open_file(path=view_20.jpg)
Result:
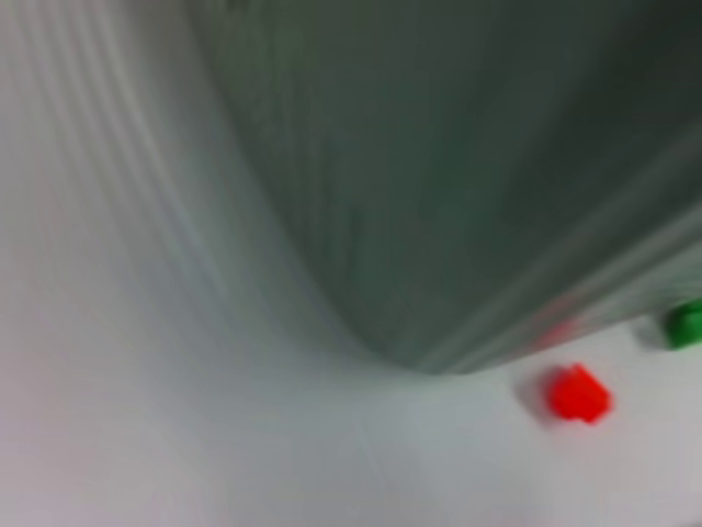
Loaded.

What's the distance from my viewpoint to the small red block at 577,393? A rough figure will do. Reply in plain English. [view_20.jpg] Looking through the camera, the small red block at 577,393 is about 21 cm away.
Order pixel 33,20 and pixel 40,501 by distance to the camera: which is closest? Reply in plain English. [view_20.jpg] Of pixel 33,20 and pixel 40,501, nearest the camera position is pixel 40,501.
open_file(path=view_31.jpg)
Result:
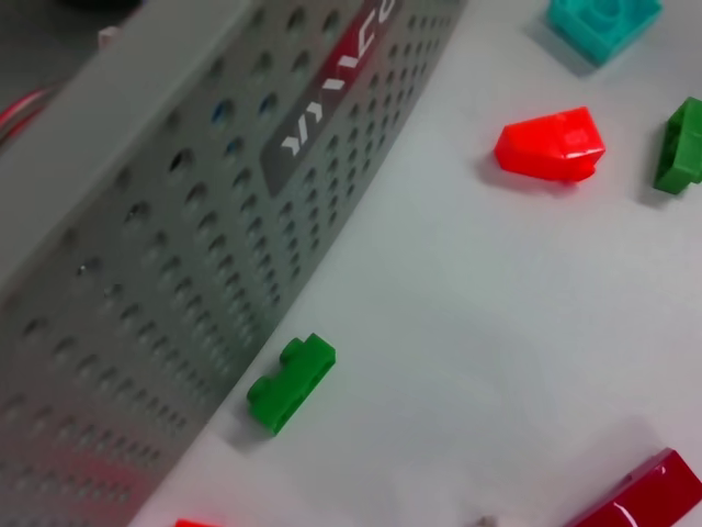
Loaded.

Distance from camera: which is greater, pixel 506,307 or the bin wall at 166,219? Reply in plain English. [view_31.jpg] Comparing how far pixel 506,307 and the bin wall at 166,219 are from the camera, the farther is pixel 506,307.
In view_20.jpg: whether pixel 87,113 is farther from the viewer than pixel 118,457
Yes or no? Yes
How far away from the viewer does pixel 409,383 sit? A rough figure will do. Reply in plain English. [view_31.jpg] The estimated depth of pixel 409,383 from the camera is 22 cm.
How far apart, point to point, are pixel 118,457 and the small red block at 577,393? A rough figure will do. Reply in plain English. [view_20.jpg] Measured in 3D, the distance from pixel 118,457 to the small red block at 577,393 is 15 cm.
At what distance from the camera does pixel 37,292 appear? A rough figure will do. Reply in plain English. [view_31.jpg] Pixel 37,292 appears at a camera distance of 8 cm.
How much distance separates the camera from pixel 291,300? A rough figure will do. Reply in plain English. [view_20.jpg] From the lens, pixel 291,300 is about 23 cm away.
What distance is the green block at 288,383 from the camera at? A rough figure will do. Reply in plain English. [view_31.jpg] The camera depth at the green block at 288,383 is 21 cm.
